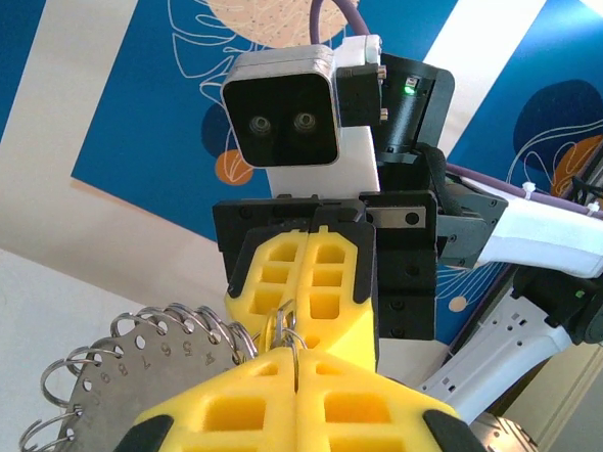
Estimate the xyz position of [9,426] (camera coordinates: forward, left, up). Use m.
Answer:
(0.385, 0.286, -0.197)

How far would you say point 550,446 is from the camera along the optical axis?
1.79 m

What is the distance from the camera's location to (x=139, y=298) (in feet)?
2.34

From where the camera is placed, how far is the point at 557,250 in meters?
0.36

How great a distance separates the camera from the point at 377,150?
23.6cm

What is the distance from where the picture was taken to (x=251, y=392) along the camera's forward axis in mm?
72

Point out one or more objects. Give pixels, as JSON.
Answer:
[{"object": "flat steel plate", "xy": [118, 379]}]

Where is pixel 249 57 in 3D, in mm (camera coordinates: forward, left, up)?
(152, 20, 64)

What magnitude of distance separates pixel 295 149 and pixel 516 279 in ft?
1.31

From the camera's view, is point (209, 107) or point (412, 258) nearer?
point (412, 258)

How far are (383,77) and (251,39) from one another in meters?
0.51

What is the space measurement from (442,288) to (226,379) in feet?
2.49

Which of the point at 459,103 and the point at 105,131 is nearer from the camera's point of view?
the point at 105,131

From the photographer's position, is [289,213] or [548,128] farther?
[548,128]

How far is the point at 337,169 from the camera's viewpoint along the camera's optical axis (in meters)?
0.18

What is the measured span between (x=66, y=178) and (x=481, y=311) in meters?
0.78

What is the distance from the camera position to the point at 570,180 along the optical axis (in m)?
0.73

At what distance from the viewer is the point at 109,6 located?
559 millimetres
